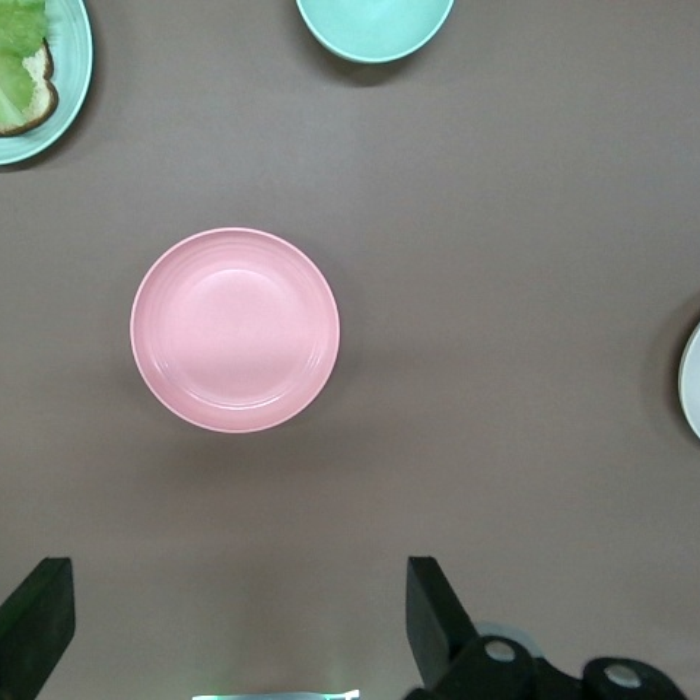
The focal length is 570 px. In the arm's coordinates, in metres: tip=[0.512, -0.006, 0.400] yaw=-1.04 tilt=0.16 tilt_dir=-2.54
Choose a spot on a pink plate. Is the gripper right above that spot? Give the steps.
Pink plate: pixel (235, 327)
Where the gripper would land: (261, 320)
Error right in the picture: about -0.025 m
Error up in the picture: about -0.006 m
Picture right, in the arm's axes = (cos(yaw), sin(yaw)) = (cos(-1.04), sin(-1.04)) = (0.506, -0.862)
Picture up, in the arm's axes = (-sin(yaw), cos(yaw)) = (0.862, 0.506)
Move = error right * picture right + error up * picture up = -0.025 * (0.506, -0.862) + (-0.006) * (0.862, 0.506) = (-0.018, 0.019) m
Target = tip + move = (0.512, -0.006) + (-0.018, 0.019) = (0.494, 0.013) m
Length of the move = sqrt((-0.018)^2 + 0.019^2) = 0.026 m
Lined up (within 0.02 m)? 0.026 >= 0.02, so no
